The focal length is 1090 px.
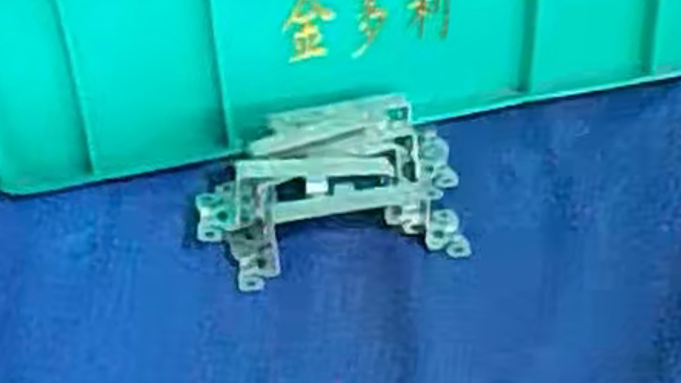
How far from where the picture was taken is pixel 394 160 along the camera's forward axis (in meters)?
0.509

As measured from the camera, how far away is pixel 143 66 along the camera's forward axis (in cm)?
51.7

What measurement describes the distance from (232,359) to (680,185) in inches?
8.91

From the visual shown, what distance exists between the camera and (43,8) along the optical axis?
482 mm

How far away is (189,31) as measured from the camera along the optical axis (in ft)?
1.679

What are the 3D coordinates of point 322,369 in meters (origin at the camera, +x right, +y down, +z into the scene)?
(-0.008, 0.079, 0.481)

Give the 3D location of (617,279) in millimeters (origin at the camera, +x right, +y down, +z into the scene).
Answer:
(123, 39, 483)

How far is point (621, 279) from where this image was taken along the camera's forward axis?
19.00 inches

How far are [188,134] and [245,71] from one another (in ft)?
0.143

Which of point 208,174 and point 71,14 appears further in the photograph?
point 208,174

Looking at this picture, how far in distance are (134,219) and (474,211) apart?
0.165m

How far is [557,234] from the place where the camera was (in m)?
0.505

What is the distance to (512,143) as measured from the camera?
1.811 ft

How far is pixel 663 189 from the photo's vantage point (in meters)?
0.518

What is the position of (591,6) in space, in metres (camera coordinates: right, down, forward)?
(0.126, -0.093, 0.547)

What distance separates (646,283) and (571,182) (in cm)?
7.0

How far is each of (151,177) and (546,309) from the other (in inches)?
8.01

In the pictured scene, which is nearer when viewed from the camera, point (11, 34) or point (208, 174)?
point (11, 34)

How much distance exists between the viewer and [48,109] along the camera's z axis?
51.3cm

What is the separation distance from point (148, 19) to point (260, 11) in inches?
2.05
